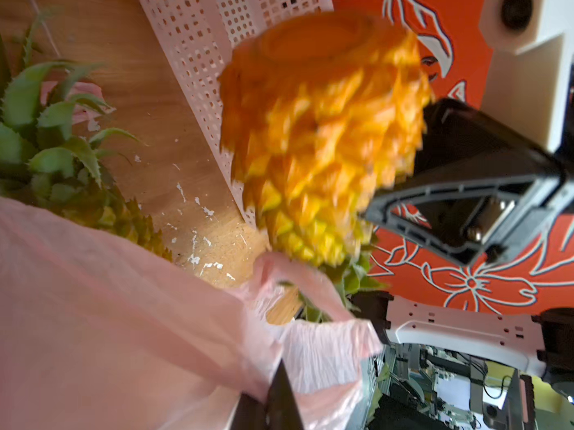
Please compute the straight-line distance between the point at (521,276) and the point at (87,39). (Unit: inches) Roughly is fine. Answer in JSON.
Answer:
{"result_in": 35}
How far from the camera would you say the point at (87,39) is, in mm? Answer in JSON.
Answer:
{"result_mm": 211}
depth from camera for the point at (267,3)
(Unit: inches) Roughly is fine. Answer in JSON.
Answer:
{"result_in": 16}
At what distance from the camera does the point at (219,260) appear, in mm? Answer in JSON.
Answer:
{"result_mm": 340}
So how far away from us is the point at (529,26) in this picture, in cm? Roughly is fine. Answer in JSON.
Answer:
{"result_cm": 14}
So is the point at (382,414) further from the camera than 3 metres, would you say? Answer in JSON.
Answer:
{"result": false}
